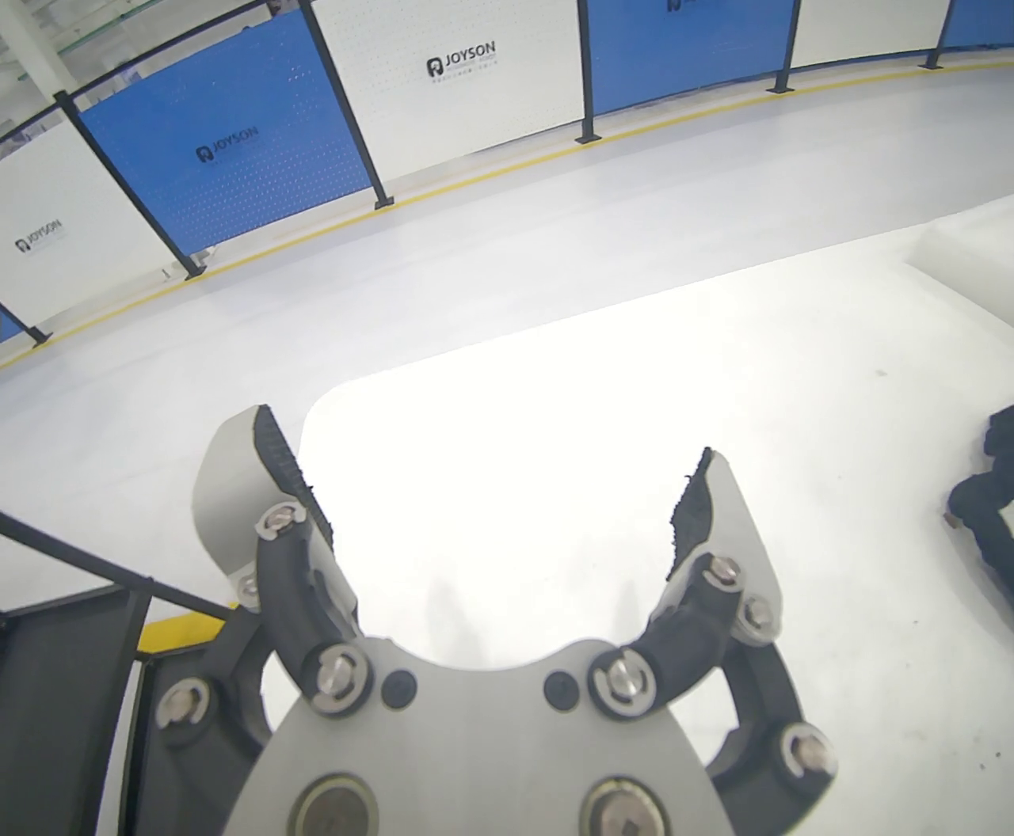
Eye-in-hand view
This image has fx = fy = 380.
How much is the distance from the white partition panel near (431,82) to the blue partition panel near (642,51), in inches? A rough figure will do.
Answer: 51 inches.
